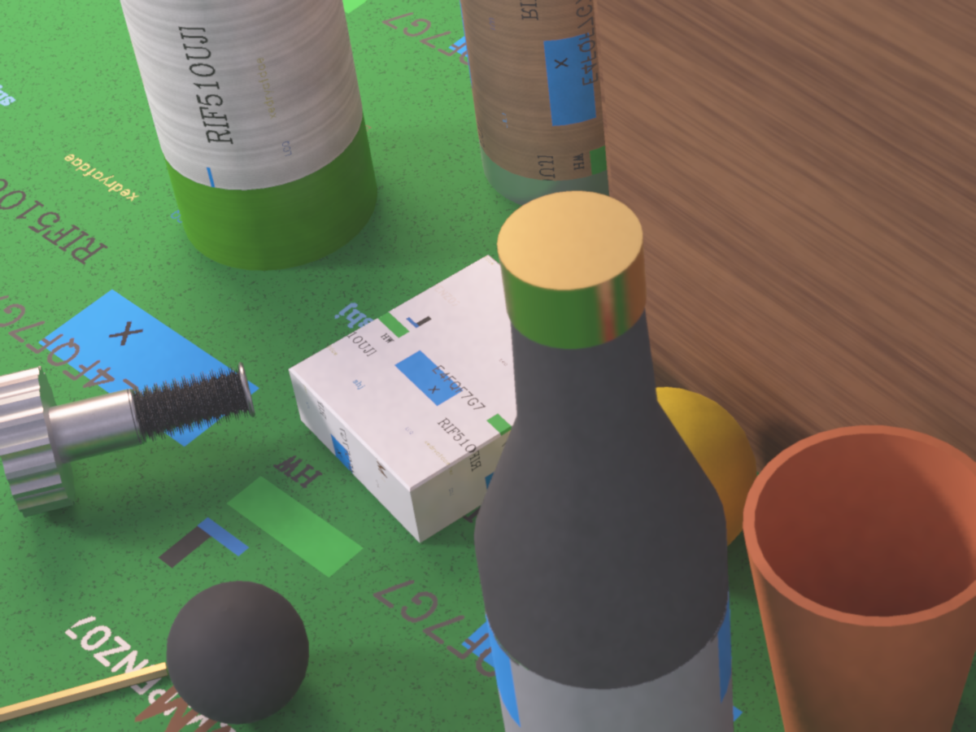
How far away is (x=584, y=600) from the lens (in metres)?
0.473

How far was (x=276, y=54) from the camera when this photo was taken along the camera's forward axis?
2.344 ft

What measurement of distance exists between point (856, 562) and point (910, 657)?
0.216 ft

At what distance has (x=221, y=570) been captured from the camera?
68.1cm

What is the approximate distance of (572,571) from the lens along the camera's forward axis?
18.53 inches

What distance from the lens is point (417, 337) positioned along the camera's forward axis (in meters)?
0.708

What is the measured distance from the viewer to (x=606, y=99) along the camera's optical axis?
63.9cm

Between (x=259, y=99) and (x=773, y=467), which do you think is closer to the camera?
(x=773, y=467)

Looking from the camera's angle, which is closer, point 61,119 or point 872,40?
point 872,40

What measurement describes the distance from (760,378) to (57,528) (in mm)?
240

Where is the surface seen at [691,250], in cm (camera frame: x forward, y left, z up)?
(64.5, -6.3, 3.6)

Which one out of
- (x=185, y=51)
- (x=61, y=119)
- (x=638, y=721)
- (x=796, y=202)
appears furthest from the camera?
(x=61, y=119)

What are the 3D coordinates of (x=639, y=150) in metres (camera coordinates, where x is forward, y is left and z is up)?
(0.639, -0.046, 0.066)

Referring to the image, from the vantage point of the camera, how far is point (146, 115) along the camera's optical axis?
854 millimetres

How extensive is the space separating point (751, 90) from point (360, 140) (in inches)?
9.16

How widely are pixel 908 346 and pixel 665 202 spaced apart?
0.329 ft

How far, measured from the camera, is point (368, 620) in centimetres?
66.0
